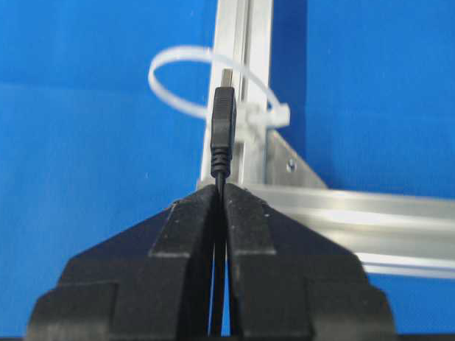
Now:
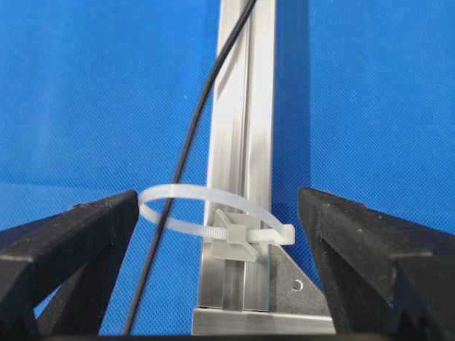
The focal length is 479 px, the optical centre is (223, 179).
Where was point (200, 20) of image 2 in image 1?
out of view
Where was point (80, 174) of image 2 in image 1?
[92, 78]
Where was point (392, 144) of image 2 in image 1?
[382, 60]
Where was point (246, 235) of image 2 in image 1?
[246, 117]
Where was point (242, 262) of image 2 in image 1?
[242, 143]
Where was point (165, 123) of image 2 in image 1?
[171, 36]
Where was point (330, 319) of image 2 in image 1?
[320, 193]
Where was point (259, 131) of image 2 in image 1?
[259, 35]
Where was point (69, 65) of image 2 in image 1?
out of view
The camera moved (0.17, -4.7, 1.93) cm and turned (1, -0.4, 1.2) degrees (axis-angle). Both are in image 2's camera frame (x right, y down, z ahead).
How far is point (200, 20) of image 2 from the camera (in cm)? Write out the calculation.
Match in image 1: out of view, so can't triangulate
Depth ≈ 28.6 cm
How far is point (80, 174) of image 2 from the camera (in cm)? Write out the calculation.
Match in image 1: (92, 78)
Lens distortion: small
Corrected for the turn = (92, 78) rotated by (-1, 0.4, -1.2) degrees = (94, 90)
Disparity in y = 90 - 174 = -84 px
Pixels from centre = 90 - 179 = -89 px
Depth = (focal length × move down - pixels from centre × move ahead) / disparity = (479 × (-4.7) - (-89) × 1.93) / (-84) = (-2251.3 - (-171.77)) / (-84) = -2079.53 / (-84) = 24.8 cm
